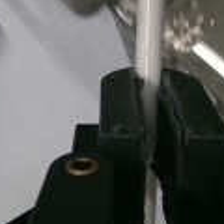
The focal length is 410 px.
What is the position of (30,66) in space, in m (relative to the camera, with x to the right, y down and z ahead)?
(-0.053, -0.030, 0.263)

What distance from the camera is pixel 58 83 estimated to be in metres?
0.255

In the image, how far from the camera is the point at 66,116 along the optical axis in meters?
0.248

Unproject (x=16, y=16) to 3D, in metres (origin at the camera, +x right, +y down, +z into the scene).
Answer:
(-0.067, -0.067, 0.276)

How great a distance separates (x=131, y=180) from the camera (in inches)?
2.84

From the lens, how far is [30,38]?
0.881ft

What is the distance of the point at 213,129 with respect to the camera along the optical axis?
73mm

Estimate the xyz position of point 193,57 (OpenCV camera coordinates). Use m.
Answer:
(0.049, -0.033, 0.242)

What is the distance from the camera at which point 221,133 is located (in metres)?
0.072

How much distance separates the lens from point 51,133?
24.7cm

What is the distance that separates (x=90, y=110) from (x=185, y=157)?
6.87 inches

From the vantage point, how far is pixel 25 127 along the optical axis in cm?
25.1

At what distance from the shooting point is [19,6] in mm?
278
